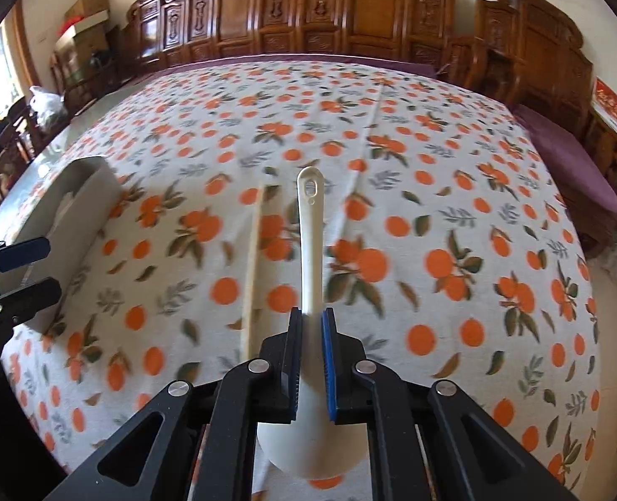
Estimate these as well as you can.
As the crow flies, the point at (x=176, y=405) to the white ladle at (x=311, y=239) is 4.1 inches.
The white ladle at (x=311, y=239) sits 5.5 inches from the camera.
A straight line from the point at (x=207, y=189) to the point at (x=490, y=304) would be 10.6 inches long.
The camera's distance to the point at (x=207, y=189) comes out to 9.3 inches.
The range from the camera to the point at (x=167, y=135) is 12.5 inches.
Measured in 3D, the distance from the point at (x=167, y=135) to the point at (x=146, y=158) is 2.2 inches.
